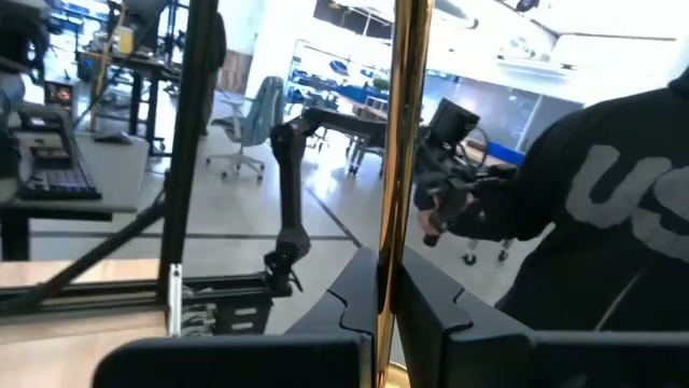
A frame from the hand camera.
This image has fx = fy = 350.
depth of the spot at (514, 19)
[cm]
Close to 464 cm.
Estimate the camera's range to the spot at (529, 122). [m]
4.62 m, roughly.
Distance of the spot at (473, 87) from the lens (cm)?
Approximately 485 cm.
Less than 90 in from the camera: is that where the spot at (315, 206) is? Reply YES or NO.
NO
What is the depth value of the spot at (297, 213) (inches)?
Roughly 31 in from the viewpoint.
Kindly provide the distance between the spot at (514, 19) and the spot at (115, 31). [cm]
Around 465 cm, point to point.
